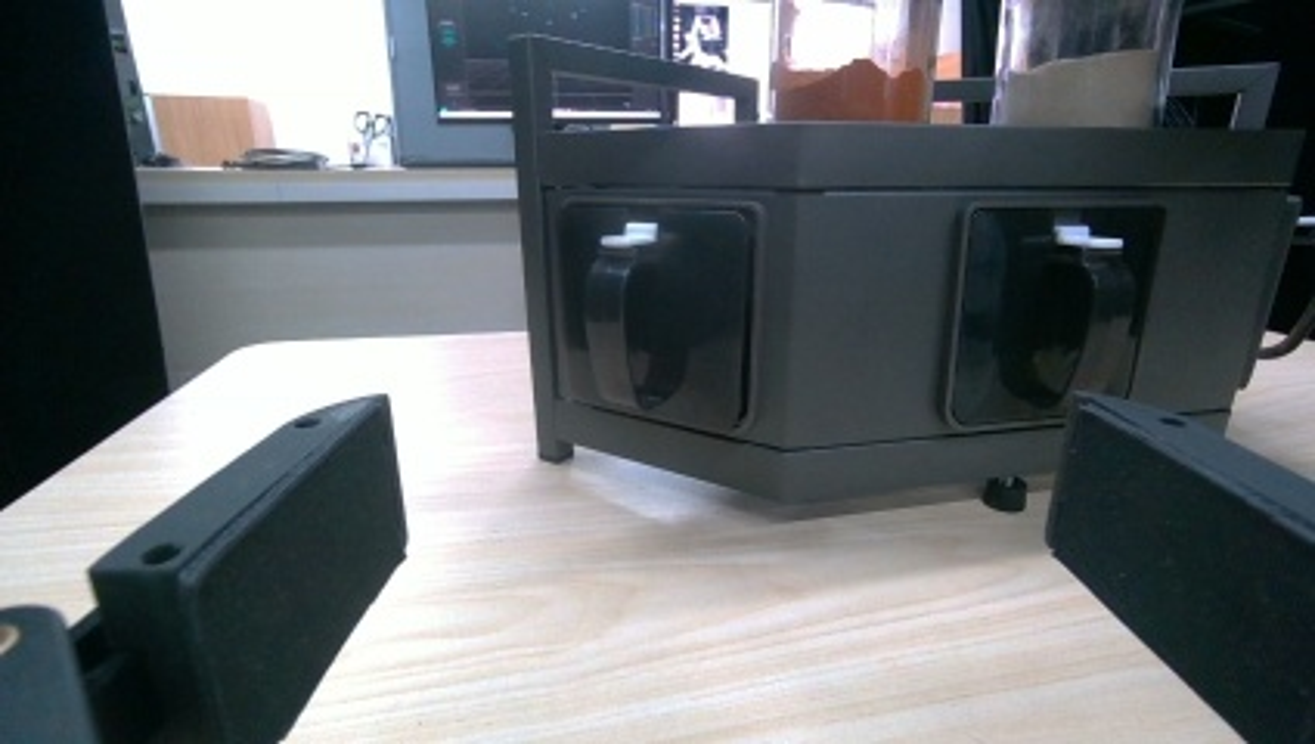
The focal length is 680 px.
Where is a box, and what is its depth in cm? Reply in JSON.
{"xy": [866, 292], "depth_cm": 22.1}
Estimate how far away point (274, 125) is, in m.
3.210
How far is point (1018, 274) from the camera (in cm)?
23.1
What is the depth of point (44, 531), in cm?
24.6
